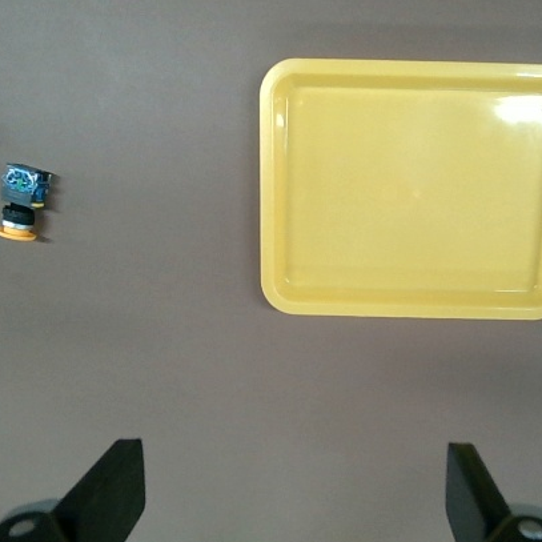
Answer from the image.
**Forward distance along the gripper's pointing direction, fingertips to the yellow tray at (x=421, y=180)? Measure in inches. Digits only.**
16.2

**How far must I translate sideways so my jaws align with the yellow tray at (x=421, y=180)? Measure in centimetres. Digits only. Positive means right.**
10.9

